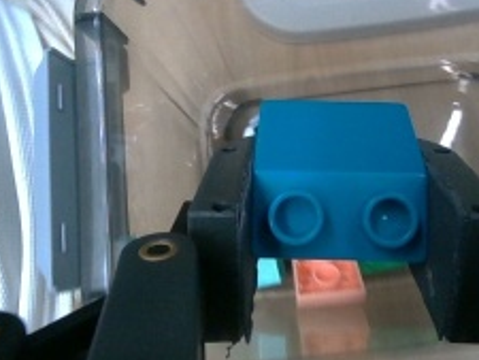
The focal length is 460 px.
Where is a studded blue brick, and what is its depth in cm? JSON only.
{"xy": [339, 171], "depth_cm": 8.9}
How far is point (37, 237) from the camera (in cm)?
16.0
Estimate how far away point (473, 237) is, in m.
0.073
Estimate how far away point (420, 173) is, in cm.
8.8
